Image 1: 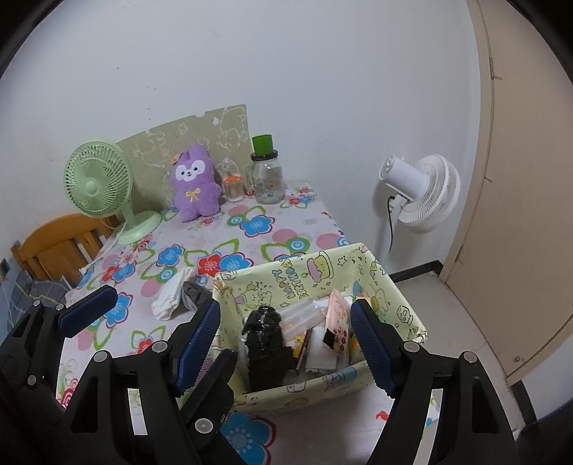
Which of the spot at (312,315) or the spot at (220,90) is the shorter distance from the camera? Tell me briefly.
The spot at (312,315) is closest.

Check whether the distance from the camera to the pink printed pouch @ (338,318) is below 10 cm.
no

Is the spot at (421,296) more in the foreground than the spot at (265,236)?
no

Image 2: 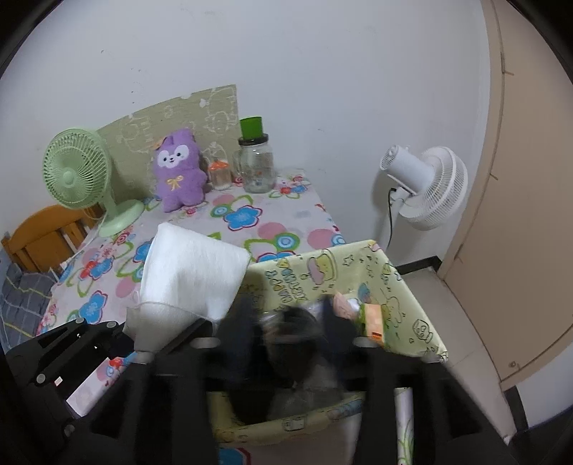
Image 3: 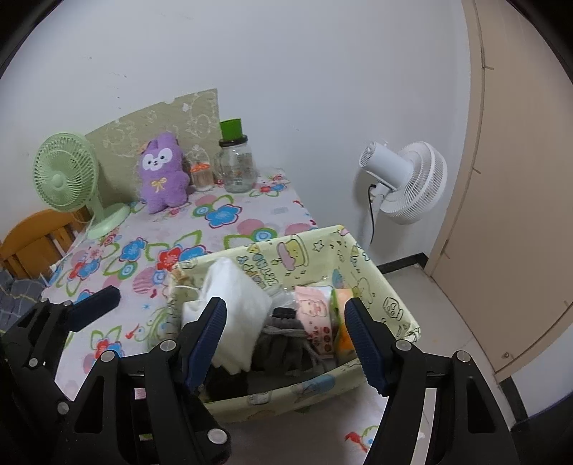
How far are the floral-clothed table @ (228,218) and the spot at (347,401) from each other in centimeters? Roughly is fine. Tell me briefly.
Approximately 39 cm.

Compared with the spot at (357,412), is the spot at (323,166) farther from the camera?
yes

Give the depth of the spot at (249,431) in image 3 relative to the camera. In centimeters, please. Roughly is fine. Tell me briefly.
The spot at (249,431) in image 3 sits about 16 cm away.

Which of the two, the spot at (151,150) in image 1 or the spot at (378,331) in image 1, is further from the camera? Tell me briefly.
I think the spot at (151,150) in image 1.

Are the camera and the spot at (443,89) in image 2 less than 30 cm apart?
no

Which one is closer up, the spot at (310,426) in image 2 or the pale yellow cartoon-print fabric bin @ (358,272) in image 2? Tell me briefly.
It's the spot at (310,426) in image 2.

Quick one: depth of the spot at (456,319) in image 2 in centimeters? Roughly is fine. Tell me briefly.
About 90 cm.

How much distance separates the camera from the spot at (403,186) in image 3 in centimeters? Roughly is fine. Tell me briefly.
About 58 cm from the camera.

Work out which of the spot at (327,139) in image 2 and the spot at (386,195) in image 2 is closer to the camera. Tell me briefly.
Looks like the spot at (327,139) in image 2.

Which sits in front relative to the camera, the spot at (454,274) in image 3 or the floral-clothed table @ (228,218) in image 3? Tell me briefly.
Should be the floral-clothed table @ (228,218) in image 3.

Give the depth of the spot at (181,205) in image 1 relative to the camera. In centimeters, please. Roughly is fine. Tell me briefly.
I'd say 56 cm.

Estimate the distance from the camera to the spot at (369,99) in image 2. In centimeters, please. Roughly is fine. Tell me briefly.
About 54 cm.

